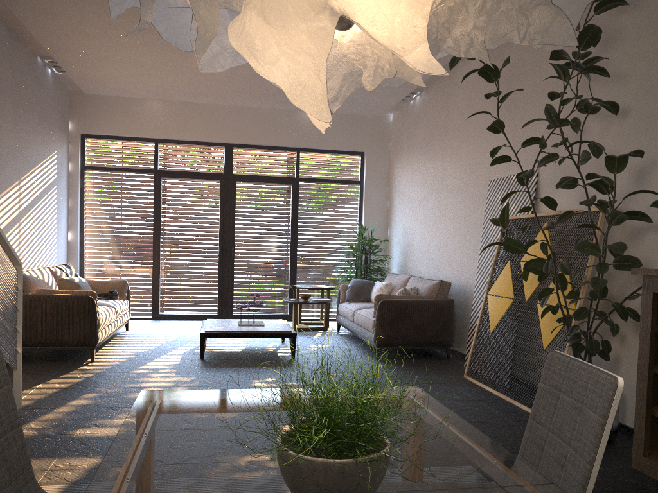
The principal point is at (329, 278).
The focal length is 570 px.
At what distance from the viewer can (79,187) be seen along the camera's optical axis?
8.83 metres

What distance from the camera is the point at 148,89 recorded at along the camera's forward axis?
318 inches

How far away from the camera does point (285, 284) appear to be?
31.7 ft

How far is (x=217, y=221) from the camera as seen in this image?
9.39 m

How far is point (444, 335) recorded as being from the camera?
647cm

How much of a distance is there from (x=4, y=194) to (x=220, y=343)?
9.62 ft

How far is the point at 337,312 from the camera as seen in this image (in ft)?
27.8

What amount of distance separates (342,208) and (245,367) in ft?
15.3

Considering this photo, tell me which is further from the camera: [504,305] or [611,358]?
[504,305]

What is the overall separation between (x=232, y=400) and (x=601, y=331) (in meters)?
3.37

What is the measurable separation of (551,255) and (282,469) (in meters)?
3.38

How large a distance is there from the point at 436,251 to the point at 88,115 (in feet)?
18.7

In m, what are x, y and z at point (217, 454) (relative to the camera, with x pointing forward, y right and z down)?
(1.37, -0.27, 0.43)

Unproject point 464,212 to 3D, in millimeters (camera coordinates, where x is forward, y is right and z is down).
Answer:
(6706, 1602, -774)

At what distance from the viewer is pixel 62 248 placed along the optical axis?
27.9ft

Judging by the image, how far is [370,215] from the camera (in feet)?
31.8

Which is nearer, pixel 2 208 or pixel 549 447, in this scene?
pixel 549 447

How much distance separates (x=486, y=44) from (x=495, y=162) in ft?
10.1

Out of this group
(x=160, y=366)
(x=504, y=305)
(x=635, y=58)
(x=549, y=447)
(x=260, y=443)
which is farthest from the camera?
(x=160, y=366)

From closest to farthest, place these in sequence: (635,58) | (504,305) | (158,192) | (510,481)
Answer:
(510,481) < (635,58) < (504,305) < (158,192)

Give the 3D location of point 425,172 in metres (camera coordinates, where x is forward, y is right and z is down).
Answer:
(8.03, 1.36, -1.49)

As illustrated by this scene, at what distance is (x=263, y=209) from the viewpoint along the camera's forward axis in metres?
9.52

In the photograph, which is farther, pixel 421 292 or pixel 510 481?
pixel 421 292
